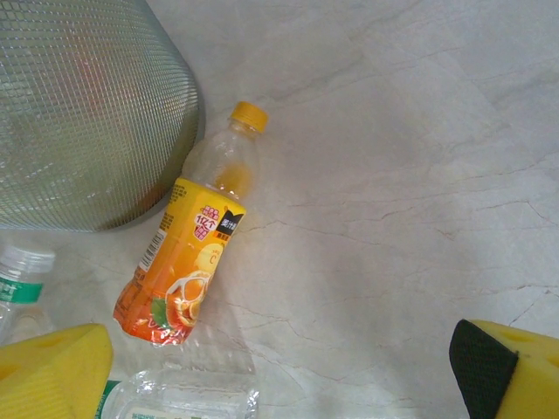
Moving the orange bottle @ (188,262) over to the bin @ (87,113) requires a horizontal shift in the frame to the left.
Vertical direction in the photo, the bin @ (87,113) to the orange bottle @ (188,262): down.
